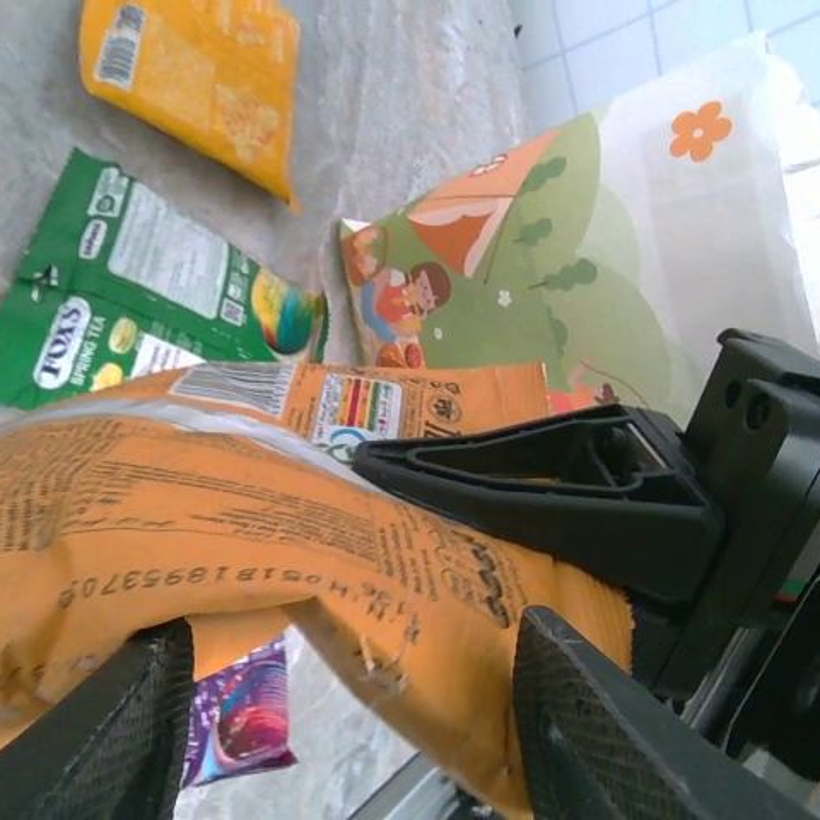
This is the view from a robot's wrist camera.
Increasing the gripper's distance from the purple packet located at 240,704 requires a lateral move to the right.
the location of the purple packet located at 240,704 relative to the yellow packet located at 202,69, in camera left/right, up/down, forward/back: 26 mm right, 330 mm down and 35 mm back
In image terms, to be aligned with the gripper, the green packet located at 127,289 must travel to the right.
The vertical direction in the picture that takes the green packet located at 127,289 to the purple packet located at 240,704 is down.
